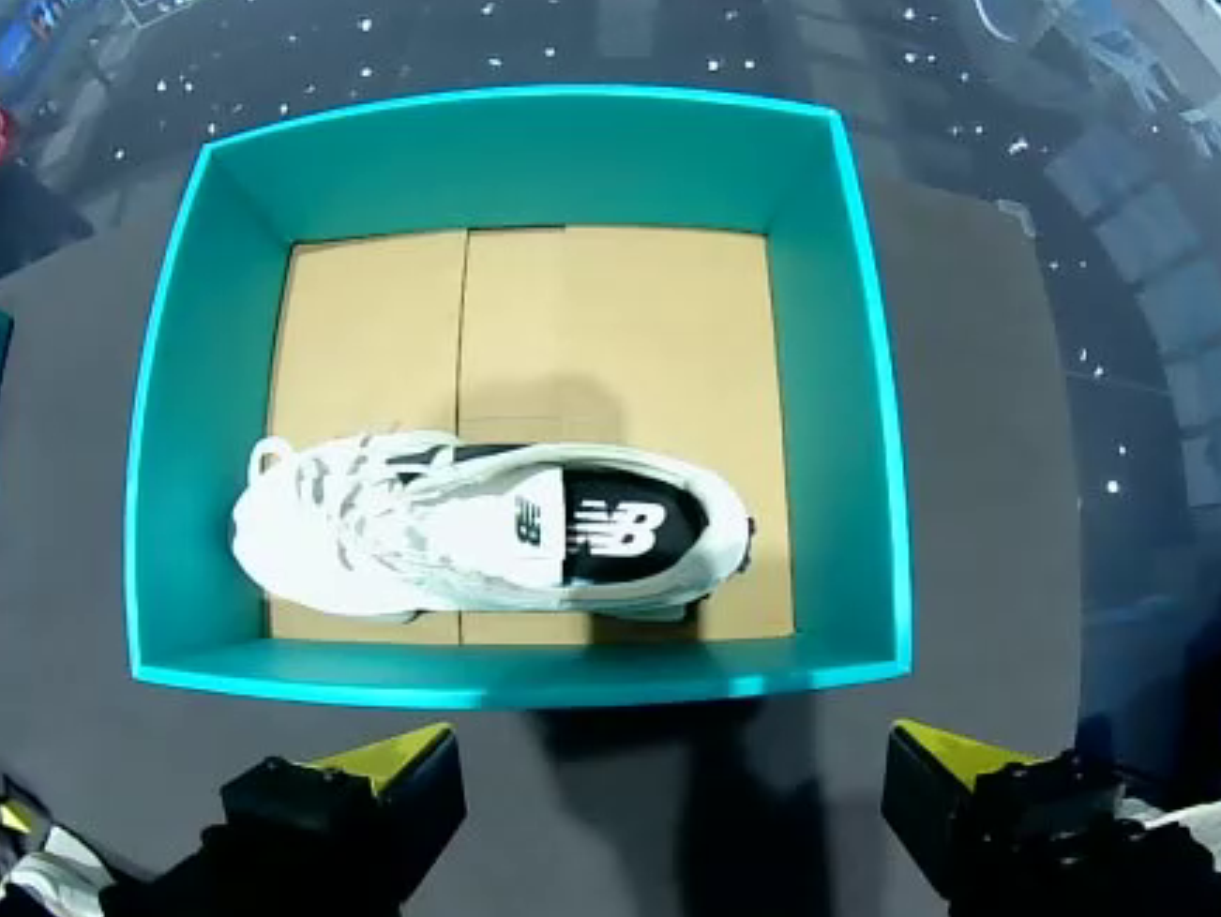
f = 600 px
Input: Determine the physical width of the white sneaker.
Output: 0.076m
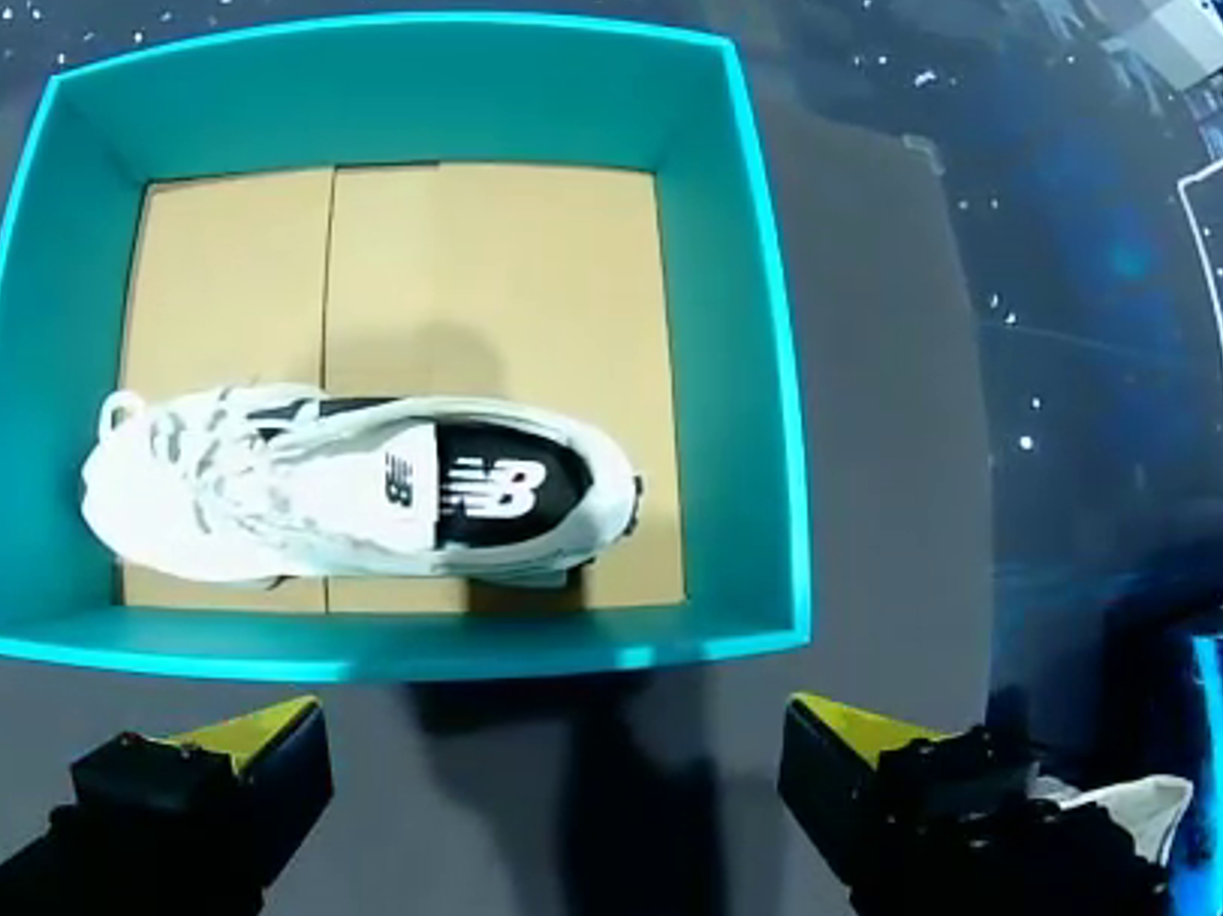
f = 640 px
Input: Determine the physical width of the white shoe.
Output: 0.076m
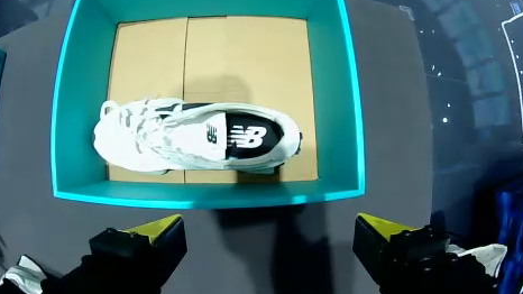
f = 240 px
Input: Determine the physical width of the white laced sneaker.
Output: 0.076m
